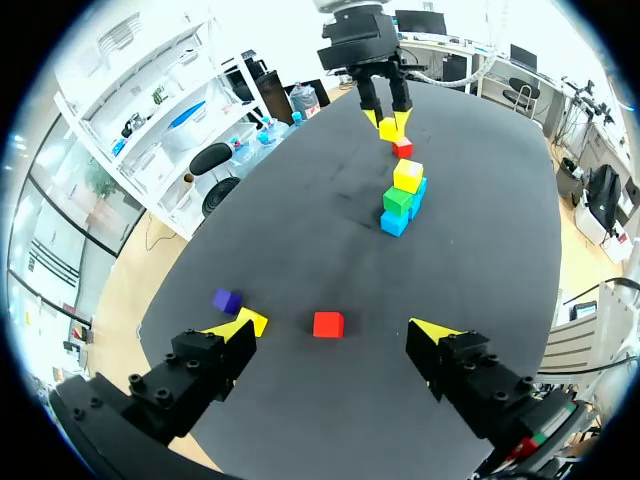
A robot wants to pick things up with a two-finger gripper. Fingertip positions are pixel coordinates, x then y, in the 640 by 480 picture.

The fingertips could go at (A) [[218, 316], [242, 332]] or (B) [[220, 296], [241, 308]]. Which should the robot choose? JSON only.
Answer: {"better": "B", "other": "misses"}

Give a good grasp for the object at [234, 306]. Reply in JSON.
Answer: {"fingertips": [[216, 312], [246, 297]]}

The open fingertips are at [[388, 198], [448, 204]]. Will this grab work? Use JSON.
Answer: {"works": false, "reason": "slips"}

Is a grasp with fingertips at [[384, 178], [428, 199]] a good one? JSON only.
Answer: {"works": true}

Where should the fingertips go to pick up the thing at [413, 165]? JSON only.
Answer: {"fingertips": [[391, 176], [425, 193]]}

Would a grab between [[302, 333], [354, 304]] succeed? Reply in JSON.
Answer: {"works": true}

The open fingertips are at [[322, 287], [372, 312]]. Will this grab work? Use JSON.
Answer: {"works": false, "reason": "misses"}

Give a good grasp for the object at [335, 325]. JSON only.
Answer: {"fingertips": [[311, 326], [352, 326]]}

